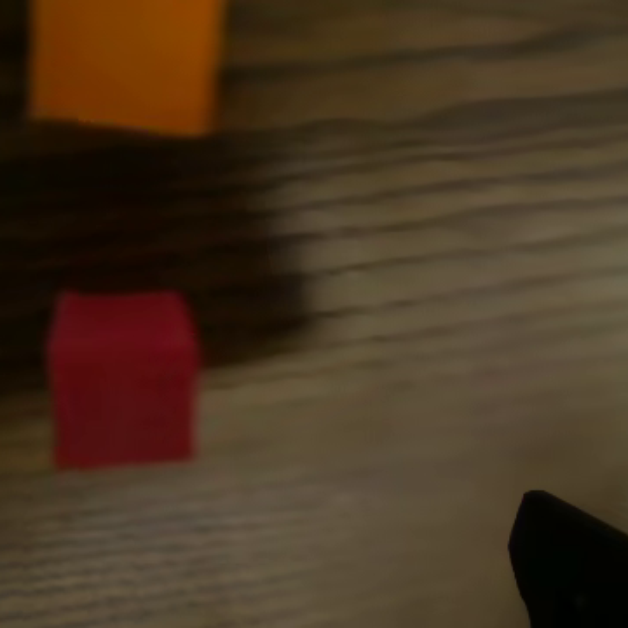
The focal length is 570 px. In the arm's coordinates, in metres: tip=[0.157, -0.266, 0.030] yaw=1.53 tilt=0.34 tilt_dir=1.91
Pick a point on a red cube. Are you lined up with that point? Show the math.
Red cube: pixel (124, 351)
Where the gripper would land: (191, 407)
Error right in the picture ~ -0.015 m
Error up in the picture ~ 0.027 m
Picture right, in the arm's axes = (cos(yaw), sin(yaw)) = (cos(1.53), sin(1.53)) = (0.041, 0.999)
Picture up, in the arm's axes = (-sin(yaw), cos(yaw)) = (-0.999, 0.041)
Move = error right * picture right + error up * picture up = -0.015 * (0.041, 0.999) + 0.027 * (-0.999, 0.041) = (-0.028, -0.014) m
New position = tip + move = (0.157, -0.266) + (-0.028, -0.014) = (0.129, -0.280) m
Distance to move = sqrt((-0.028)**2 + (-0.014)**2) = 0.031 m
Lined up (within 0.02 m)? 0.031 >= 0.02, so no
